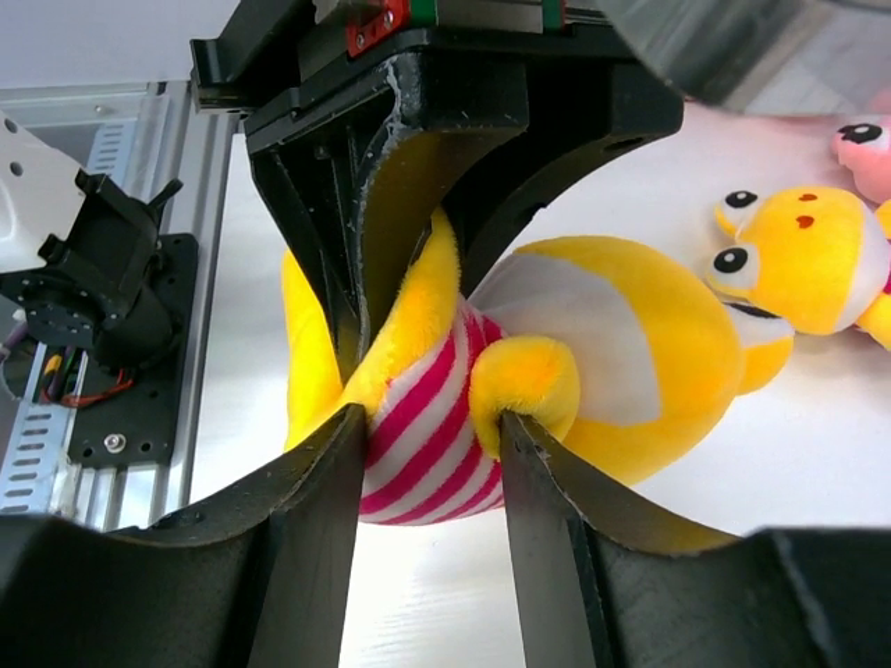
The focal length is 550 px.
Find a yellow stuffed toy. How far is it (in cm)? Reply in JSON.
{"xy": [809, 256], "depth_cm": 36.9}
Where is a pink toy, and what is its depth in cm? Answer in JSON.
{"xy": [861, 145], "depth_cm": 43.8}
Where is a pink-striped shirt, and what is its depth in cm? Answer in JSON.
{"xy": [432, 473], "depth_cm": 14.1}
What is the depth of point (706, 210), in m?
0.48
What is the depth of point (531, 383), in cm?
12.8
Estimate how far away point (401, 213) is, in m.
0.11
